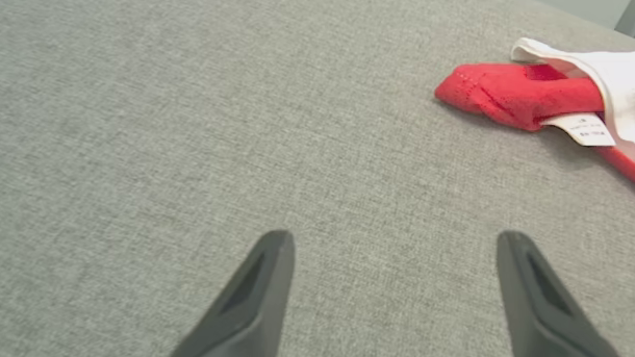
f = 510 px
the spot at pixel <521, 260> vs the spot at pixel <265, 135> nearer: The spot at pixel <521, 260>.
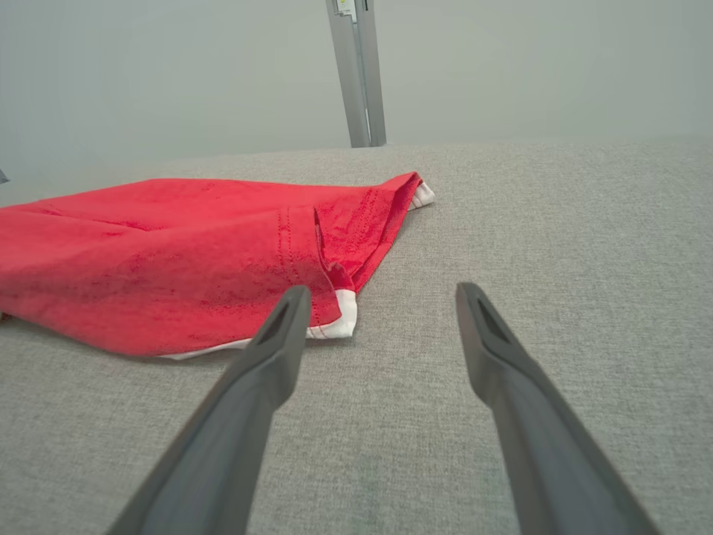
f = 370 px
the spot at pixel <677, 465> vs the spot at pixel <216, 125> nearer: The spot at pixel <677, 465>.
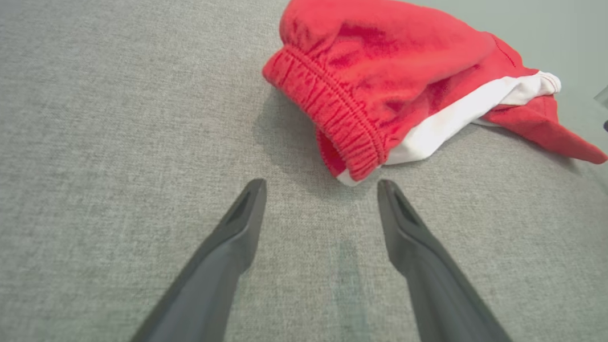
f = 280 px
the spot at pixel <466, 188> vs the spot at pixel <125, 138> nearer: The spot at pixel <125, 138>.
